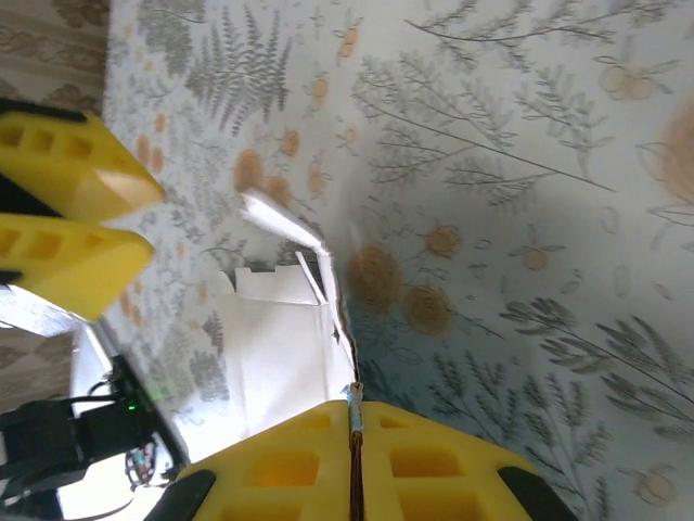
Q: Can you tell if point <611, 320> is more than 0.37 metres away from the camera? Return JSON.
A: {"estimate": false}
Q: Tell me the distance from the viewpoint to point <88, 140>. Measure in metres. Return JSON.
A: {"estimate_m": 0.159}
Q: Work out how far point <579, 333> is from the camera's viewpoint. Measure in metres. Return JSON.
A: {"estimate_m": 0.179}
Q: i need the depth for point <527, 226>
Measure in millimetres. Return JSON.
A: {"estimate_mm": 191}
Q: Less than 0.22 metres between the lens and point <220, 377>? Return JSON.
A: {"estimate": false}
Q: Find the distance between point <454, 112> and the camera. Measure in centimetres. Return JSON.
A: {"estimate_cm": 21.0}
